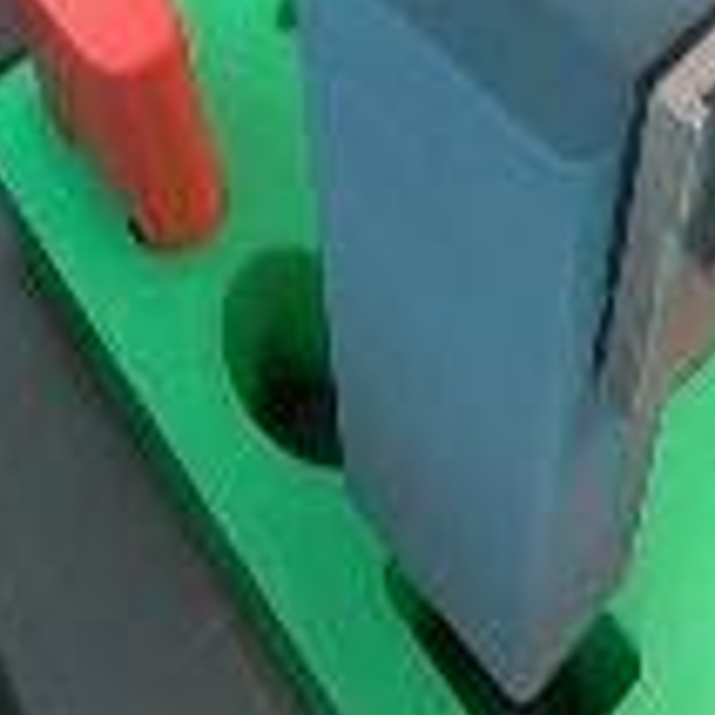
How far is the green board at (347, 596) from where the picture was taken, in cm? 23.7 cm
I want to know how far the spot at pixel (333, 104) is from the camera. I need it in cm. 14.9 cm
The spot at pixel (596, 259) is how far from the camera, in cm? 12.4 cm
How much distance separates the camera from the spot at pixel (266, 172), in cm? 28.9 cm
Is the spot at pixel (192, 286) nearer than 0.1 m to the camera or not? no
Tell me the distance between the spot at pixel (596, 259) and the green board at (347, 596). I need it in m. 0.127 m
